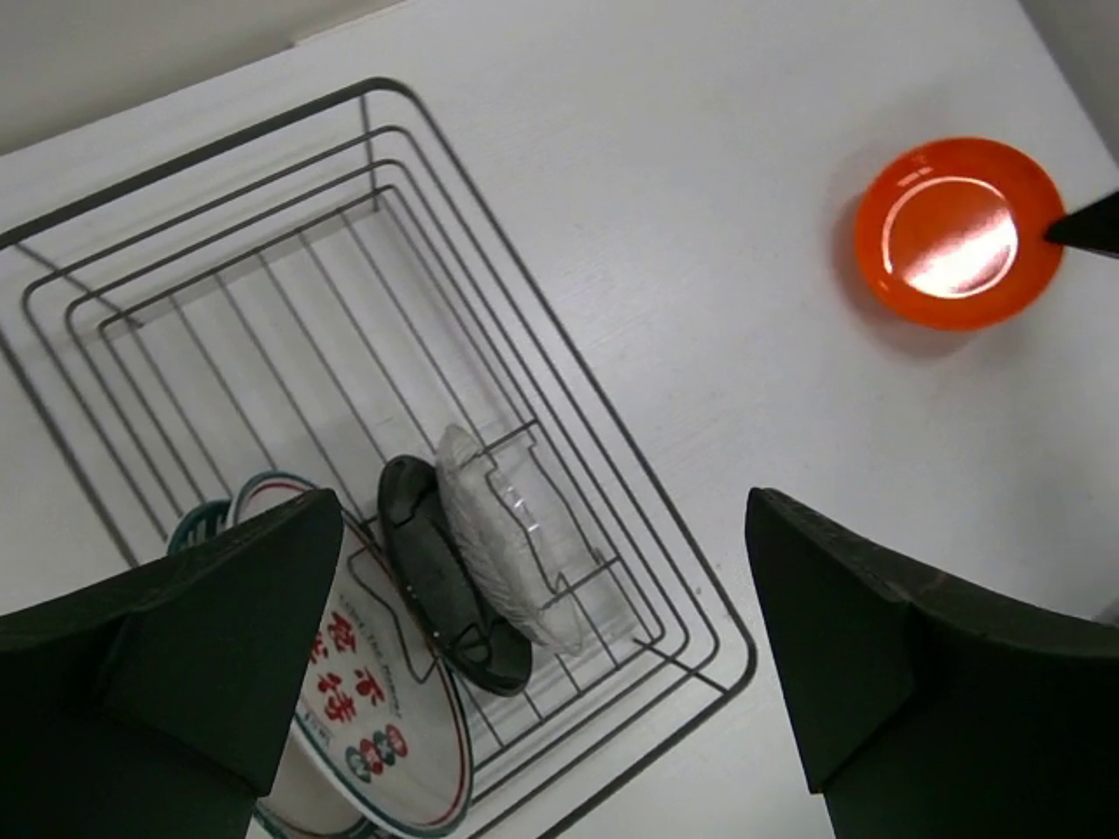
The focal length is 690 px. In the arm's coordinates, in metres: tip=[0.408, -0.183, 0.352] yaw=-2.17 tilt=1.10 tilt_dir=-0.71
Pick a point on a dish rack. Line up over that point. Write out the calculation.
Dish rack: at (305, 296)
Where the gripper would land: (473, 541)
Error right in the image ≈ -0.109 m
Error up in the image ≈ 0.170 m
Image right, in the arm's axes = (cos(yaw), sin(yaw)) = (cos(-2.17), sin(-2.17)) = (-0.564, -0.826)
Image up, in the arm's axes = (-sin(yaw), cos(yaw)) = (0.826, -0.564)
Move = error right · image right + error up · image up = -0.109 · (-0.564, -0.826) + 0.170 · (0.826, -0.564) = (0.202, -0.006) m
Target = tip + move = (0.408, -0.183) + (0.202, -0.006) = (0.610, -0.189) m
Distance to move = √(0.202² + (-0.006)²) = 0.202 m
Lined up to begin with (within 0.02 m)? 0.202 ≥ 0.02, so no
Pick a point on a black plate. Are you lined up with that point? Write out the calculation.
Black plate: at (492, 663)
Where the gripper would land: (473, 541)
Error right in the image ≈ 0.013 m
Error up in the image ≈ -0.062 m
Image right, in the arm's axes = (cos(yaw), sin(yaw)) = (cos(-2.17), sin(-2.17)) = (-0.564, -0.826)
Image up, in the arm's axes = (-sin(yaw), cos(yaw)) = (0.826, -0.564)
Move = error right · image right + error up · image up = 0.013 · (-0.564, -0.826) + (-0.062) · (0.826, -0.564) = (-0.059, 0.024) m
Target = tip + move = (0.408, -0.183) + (-0.059, 0.024) = (0.349, -0.159) m
Distance to move = √((-0.059)² + 0.024²) = 0.064 m
Lined up (within 0.02 m)? 0.064 ≥ 0.02, so no
